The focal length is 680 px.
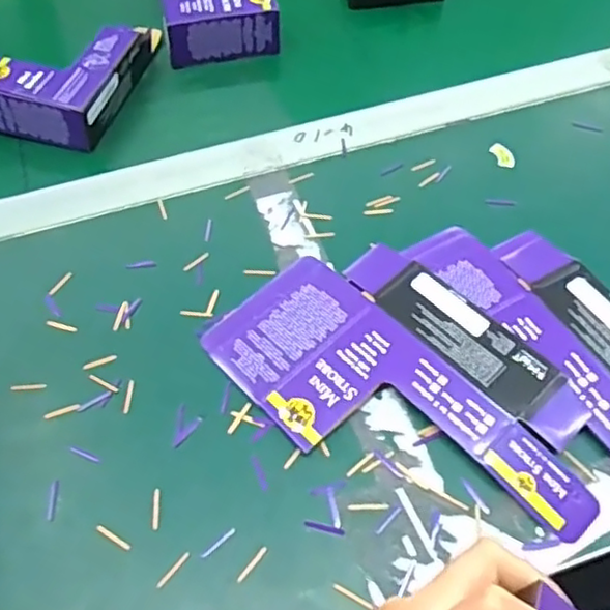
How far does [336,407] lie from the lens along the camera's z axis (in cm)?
38.8

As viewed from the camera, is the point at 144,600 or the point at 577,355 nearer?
the point at 144,600

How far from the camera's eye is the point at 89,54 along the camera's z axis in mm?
507

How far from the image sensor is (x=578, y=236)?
460 mm

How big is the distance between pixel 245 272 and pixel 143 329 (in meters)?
0.075

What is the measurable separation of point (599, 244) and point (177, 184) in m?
0.287

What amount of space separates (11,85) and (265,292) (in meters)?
0.257

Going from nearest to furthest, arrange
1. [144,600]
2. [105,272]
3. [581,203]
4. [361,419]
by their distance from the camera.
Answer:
[144,600] → [361,419] → [105,272] → [581,203]

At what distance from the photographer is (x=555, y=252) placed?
0.449 metres

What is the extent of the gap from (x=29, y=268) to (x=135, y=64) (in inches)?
8.13

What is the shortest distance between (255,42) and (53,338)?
311 millimetres

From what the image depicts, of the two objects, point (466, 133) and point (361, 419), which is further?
point (466, 133)

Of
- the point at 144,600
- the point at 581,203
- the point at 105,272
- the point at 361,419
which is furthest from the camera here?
the point at 581,203

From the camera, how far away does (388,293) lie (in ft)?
1.387

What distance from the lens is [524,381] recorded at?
396mm

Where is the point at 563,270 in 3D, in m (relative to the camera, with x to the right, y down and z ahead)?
(0.162, -0.023, 0.441)

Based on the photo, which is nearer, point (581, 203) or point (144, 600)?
point (144, 600)

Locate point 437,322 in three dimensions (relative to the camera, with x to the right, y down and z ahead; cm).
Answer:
(7.8, 0.9, 41.3)

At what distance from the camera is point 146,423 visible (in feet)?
1.268

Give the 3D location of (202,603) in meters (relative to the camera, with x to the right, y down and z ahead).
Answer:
(-0.050, 0.142, 0.340)

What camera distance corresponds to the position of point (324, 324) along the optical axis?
1.360ft

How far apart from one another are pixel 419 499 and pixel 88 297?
0.752ft

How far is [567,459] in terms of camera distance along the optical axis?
380 millimetres
